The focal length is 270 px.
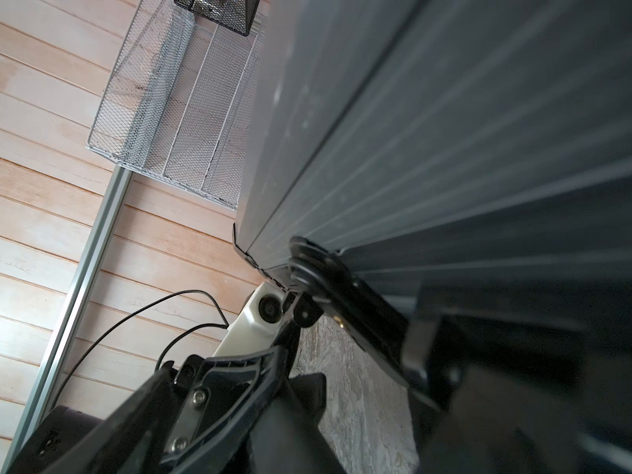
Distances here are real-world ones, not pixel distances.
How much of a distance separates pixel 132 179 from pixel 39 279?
0.261 meters

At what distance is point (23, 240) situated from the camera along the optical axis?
0.479 m

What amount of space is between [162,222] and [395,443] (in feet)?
1.814

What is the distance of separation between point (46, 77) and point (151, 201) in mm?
308

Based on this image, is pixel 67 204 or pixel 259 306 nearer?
pixel 259 306

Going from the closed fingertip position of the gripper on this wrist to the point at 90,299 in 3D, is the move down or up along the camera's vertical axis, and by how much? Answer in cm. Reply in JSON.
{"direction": "down", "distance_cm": 7.2}

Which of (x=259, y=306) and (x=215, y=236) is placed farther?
(x=215, y=236)

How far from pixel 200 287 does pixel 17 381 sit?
0.384 metres

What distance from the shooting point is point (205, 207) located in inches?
22.64

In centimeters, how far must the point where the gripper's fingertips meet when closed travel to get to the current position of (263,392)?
1.5

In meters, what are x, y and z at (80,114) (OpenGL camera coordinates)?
(-0.491, 0.238, -0.501)

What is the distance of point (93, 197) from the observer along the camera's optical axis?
510mm

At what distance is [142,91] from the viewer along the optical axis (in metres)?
0.479

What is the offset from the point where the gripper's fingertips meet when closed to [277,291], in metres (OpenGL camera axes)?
(-0.022, 0.010, -0.110)

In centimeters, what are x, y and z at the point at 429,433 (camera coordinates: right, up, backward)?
(2.8, -4.6, -7.0)

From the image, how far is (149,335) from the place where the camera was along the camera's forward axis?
21.14 inches

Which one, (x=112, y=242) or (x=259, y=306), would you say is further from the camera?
(x=112, y=242)

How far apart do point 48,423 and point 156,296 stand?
44.3 centimetres

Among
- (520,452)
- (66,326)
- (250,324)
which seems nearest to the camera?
(520,452)

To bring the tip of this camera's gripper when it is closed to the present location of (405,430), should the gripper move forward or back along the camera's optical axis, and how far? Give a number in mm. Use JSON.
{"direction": "forward", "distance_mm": 105}

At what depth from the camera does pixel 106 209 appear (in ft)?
1.631

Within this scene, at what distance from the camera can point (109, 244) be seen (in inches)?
20.45

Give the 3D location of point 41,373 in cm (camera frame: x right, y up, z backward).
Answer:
(-52.8, -24.6, -46.0)

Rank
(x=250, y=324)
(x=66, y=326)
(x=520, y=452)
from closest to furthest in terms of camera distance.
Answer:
1. (x=520, y=452)
2. (x=250, y=324)
3. (x=66, y=326)

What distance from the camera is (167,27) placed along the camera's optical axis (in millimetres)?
487

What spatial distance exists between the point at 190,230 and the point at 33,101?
392mm

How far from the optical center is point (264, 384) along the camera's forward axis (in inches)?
4.07
